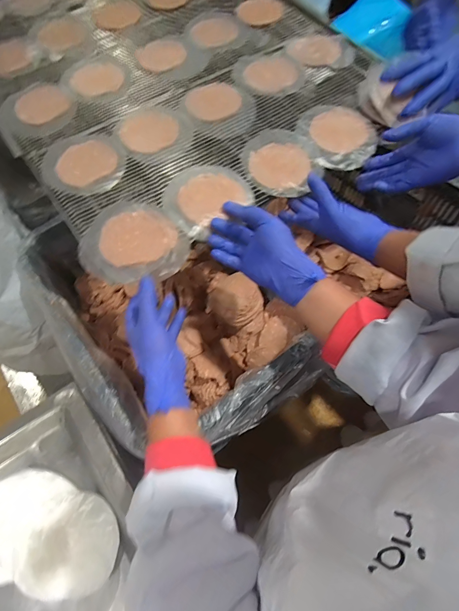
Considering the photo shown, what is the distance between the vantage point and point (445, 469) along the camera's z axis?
0.560 feet

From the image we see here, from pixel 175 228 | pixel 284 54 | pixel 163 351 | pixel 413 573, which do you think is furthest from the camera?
pixel 284 54

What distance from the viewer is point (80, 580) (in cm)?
37.8

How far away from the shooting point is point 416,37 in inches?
26.45

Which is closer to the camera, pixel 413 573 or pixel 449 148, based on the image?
pixel 413 573

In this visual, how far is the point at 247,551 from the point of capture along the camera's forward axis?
0.26m

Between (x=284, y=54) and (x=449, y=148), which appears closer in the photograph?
(x=449, y=148)

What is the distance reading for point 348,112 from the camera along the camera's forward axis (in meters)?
0.57

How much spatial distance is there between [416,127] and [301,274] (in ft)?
0.89

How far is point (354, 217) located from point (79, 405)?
0.49 meters

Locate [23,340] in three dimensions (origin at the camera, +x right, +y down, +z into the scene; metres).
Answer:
(-0.466, 0.085, 0.695)

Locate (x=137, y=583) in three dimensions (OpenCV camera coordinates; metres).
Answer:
(-0.077, 0.233, 0.240)

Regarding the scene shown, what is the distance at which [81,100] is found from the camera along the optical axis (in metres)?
0.58

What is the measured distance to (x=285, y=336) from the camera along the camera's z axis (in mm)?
595

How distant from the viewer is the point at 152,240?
0.43 m

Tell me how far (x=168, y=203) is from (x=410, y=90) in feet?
1.32

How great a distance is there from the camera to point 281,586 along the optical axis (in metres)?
0.19

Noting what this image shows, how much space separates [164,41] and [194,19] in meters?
0.11

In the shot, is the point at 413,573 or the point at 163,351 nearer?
the point at 413,573

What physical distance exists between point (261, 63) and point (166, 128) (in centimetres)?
23.1

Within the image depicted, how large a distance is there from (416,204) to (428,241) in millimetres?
402

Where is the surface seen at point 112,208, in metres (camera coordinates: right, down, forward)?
(-0.165, -0.128, 0.459)

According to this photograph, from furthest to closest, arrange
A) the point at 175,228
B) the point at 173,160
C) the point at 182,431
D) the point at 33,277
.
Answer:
the point at 33,277 → the point at 173,160 → the point at 175,228 → the point at 182,431
